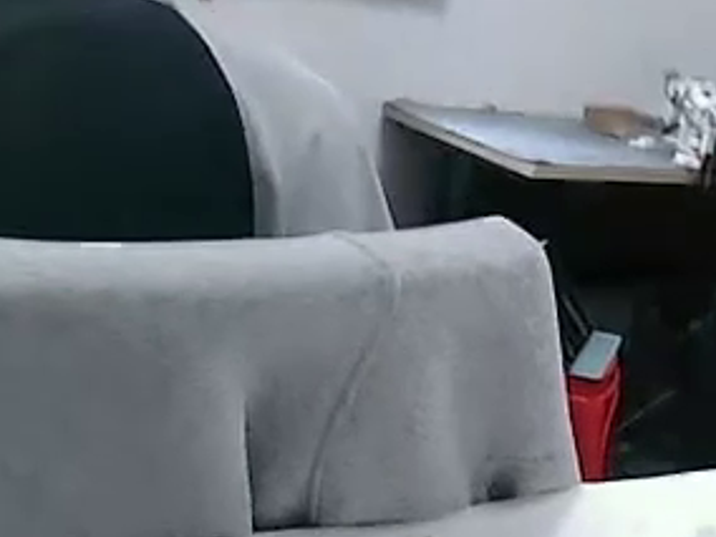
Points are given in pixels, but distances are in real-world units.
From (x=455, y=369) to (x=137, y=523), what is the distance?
0.175 metres

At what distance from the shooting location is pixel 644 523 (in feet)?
2.081

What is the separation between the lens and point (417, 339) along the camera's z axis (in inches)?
22.77

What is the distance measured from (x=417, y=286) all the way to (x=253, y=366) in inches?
3.56

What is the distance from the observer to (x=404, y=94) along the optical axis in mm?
2665

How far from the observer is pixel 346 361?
56.6cm

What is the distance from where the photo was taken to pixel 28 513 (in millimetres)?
526

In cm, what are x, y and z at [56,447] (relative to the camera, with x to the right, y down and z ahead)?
(-12.9, 7.8, 51.7)

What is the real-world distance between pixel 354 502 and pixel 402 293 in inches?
4.58

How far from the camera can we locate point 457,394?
0.605 m

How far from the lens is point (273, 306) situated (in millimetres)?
539

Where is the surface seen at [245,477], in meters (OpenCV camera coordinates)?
(-0.055, 0.104, 0.573)

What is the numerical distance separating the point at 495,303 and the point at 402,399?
2.87 inches

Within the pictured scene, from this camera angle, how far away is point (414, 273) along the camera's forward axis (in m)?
0.572

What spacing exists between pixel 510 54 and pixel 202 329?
2.287 metres

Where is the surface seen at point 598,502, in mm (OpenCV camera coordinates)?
(142, 139, 657)

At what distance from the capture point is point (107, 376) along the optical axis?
0.515 metres
